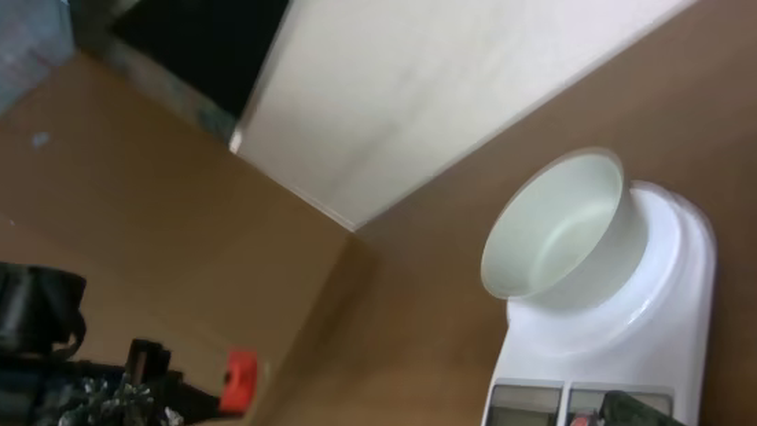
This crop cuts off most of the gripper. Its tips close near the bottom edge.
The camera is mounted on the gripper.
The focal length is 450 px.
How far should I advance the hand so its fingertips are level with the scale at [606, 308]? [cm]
17.0

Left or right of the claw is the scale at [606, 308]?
right

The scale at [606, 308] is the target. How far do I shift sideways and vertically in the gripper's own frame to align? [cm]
right by 13.9, then down by 8.2

